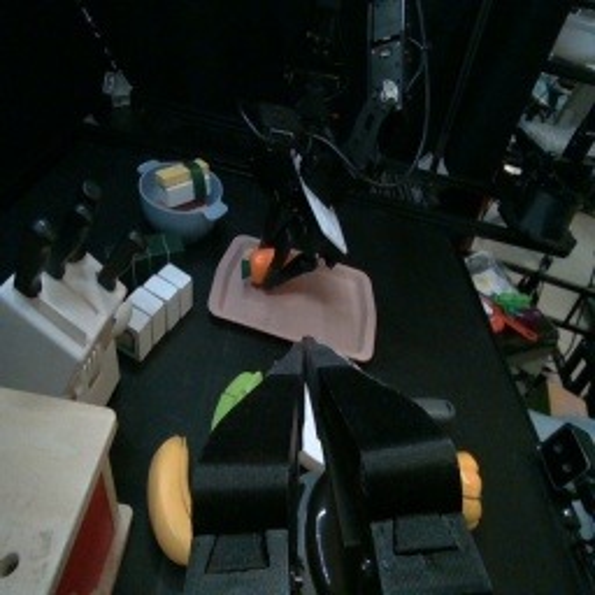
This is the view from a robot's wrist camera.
what's the real distance the point at <442, 296> to the point at <382, 305>
(in inches) Just the number.
Answer:
4.5
what's the real distance the point at <268, 142> to the point at <400, 310>
(in inches) Just the number.
Answer:
10.8
what's the real distance the point at <189, 19> to the point at <126, 187>
(in inches) Just the number.
Answer:
13.1
Find which of the point at <268, 142> and the point at <400, 310> lies farther from the camera.
Answer:
point at <400, 310>
